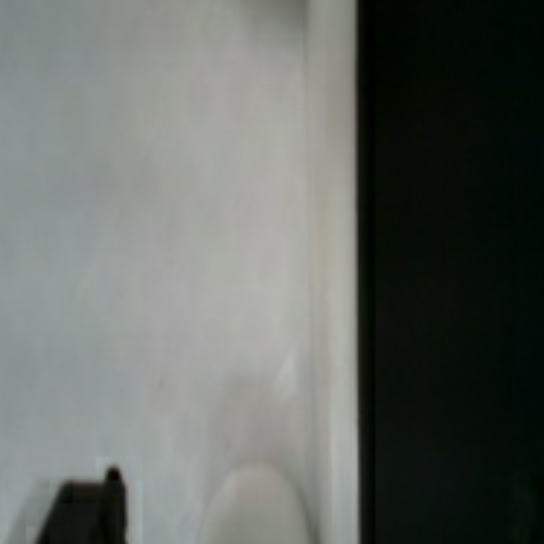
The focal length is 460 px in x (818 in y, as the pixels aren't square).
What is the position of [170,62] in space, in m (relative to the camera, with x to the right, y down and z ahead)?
(-0.028, -0.033, 0.128)

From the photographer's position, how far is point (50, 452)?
0.475 feet

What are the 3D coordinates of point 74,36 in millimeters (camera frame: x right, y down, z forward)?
(-53, -36, 126)

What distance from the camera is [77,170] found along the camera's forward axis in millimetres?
131

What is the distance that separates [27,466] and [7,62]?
68 mm

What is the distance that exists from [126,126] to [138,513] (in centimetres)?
7.0

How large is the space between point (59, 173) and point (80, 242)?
1.2cm

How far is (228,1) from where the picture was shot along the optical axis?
4.98 inches

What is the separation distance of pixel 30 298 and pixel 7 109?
0.100 ft

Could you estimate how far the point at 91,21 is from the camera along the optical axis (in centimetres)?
12.5

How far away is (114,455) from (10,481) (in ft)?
0.105

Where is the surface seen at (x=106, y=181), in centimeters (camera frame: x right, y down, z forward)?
(-4.7, -1.4, 13.3)

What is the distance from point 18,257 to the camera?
0.440ft

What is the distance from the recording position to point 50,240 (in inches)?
5.27

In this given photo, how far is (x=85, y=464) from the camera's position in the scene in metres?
0.146

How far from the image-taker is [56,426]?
14.4cm

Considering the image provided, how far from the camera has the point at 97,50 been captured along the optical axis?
12.7 cm
